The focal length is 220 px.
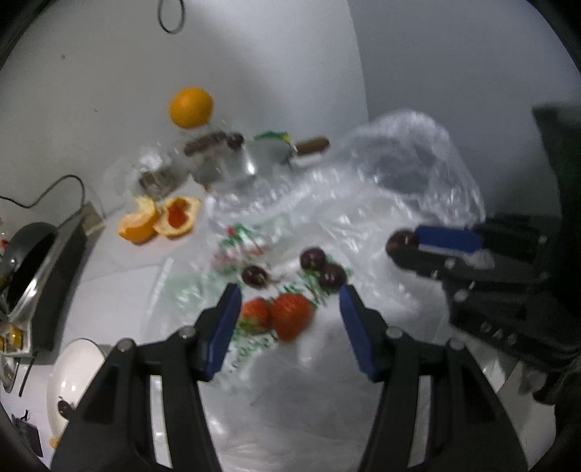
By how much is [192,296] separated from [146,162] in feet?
1.246

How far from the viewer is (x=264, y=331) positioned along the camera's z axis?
0.577ft

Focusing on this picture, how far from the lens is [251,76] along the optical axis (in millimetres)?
479

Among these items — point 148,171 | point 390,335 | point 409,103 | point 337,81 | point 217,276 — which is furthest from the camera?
point 337,81

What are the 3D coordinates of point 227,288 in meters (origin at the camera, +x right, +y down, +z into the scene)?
(-0.032, 0.028, 0.111)

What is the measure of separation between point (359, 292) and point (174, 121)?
17.49 inches

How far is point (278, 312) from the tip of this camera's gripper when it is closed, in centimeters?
5.2

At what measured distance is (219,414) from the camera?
130 mm

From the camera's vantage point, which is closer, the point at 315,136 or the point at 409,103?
the point at 409,103

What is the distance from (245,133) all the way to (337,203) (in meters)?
0.460

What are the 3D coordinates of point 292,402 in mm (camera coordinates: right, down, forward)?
(3, 127, 134)

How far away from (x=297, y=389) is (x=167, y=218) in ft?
1.070

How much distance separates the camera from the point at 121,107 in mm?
377

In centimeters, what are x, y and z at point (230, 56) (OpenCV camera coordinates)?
(-15.3, -45.8, 42.5)

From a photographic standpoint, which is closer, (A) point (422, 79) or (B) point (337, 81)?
(A) point (422, 79)

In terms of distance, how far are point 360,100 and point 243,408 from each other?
819 millimetres

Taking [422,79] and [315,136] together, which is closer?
[422,79]

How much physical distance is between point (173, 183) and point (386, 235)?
49.3cm

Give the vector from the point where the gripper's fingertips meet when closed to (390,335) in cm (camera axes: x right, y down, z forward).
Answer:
(3.9, 0.4, -5.8)

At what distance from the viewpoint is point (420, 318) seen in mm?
160

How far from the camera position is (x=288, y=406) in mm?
131

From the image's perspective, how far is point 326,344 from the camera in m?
0.167

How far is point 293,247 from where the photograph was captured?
0.786 ft

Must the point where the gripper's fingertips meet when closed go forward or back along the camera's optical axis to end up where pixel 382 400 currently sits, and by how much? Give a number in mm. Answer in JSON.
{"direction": "back", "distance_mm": 82}

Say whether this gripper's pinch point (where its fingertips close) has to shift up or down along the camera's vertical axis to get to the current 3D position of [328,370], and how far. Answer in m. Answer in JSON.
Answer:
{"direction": "down", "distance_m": 0.071}

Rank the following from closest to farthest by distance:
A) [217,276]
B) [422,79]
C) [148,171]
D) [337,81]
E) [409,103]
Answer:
[217,276]
[422,79]
[409,103]
[148,171]
[337,81]

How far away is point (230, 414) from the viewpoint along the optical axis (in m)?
0.130
